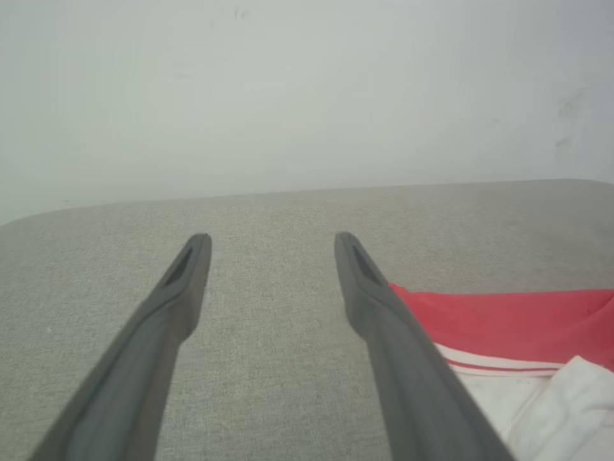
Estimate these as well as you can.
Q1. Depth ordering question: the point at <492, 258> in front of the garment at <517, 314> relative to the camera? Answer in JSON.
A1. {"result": false}

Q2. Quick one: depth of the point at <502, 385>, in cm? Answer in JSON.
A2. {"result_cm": 22.5}

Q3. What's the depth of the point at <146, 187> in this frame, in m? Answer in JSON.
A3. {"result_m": 0.618}

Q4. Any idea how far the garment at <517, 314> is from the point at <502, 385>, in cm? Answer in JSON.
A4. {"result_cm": 7.9}

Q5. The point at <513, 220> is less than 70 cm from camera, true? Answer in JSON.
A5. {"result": true}

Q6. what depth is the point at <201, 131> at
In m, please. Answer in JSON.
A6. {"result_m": 0.582}

